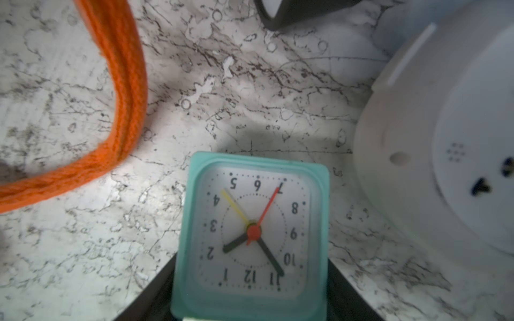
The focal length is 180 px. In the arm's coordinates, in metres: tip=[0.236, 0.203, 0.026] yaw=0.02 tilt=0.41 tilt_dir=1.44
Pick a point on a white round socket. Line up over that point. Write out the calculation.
White round socket: at (445, 139)
Spot straight below the gripper: (252, 259)
Error right in the picture: about 0.068 m
Error up in the picture: about 0.059 m
Picture right, in the arm's axes = (cos(yaw), sin(yaw)) = (cos(0.02), sin(0.02)) = (1.000, 0.020)
Picture up, in the arm's axes = (-sin(yaw), cos(yaw)) = (-0.020, 1.000)
Move = error right * picture right + error up * picture up = 0.068 * (1.000, 0.020) + 0.059 * (-0.020, 1.000) = (0.067, 0.060) m
New position = tip + move = (0.236, 0.203) + (0.067, 0.060) = (0.303, 0.263) m
Length of the move = sqrt(0.067^2 + 0.060^2) = 0.090 m
Lined up already (within 0.02 m)? 0.090 >= 0.02, so no
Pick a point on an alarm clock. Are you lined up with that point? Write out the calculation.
Alarm clock: at (250, 235)
Spot straight below the gripper: (252, 259)
Error right in the picture: about -0.003 m
Error up in the picture: about 0.021 m
Picture right, in the arm's axes = (cos(yaw), sin(yaw)) = (cos(0.02), sin(0.02)) = (1.000, 0.020)
Picture up, in the arm's axes = (-sin(yaw), cos(yaw)) = (-0.020, 1.000)
Move = error right * picture right + error up * picture up = -0.003 * (1.000, 0.020) + 0.021 * (-0.020, 1.000) = (-0.003, 0.021) m
New position = tip + move = (0.236, 0.203) + (-0.003, 0.021) = (0.233, 0.224) m
Length of the move = sqrt((-0.003)^2 + 0.021^2) = 0.021 m
Lined up (within 0.02 m)? 0.021 >= 0.02, so no
